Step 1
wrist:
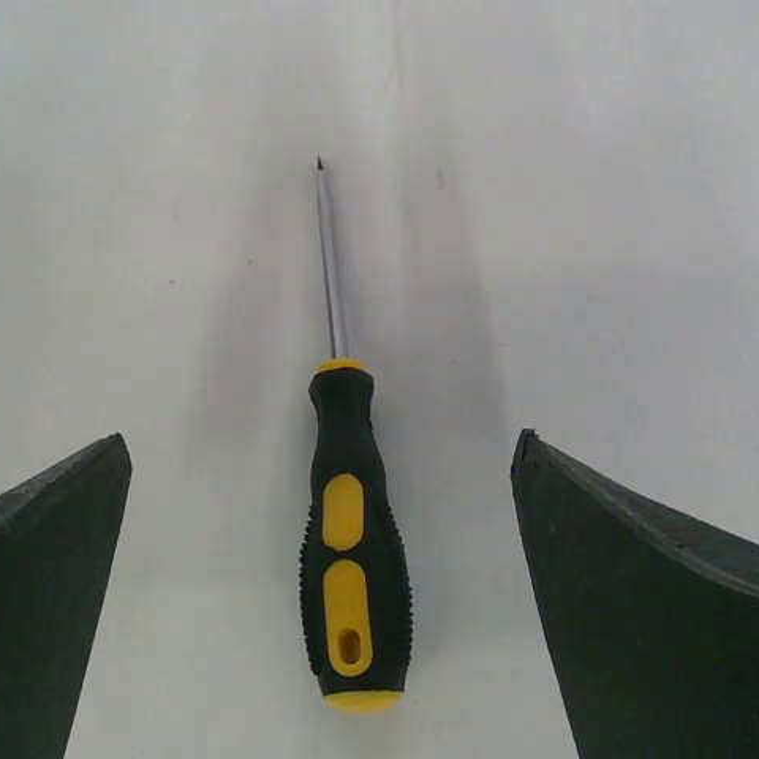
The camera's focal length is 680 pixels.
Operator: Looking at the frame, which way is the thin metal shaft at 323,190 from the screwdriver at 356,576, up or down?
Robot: Up
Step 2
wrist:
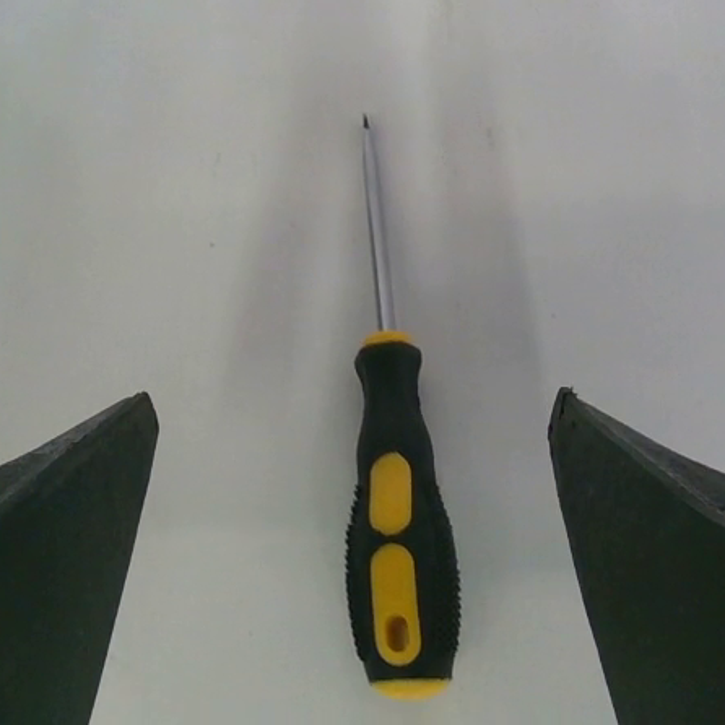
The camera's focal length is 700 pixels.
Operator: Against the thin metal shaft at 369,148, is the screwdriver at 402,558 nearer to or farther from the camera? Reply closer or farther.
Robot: Closer
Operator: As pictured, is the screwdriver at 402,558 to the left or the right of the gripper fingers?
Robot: Right
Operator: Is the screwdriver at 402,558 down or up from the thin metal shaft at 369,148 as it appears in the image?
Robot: Down
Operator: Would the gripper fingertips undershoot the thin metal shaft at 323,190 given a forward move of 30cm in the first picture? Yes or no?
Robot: No
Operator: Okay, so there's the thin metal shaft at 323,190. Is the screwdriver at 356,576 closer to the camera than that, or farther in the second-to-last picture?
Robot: Closer
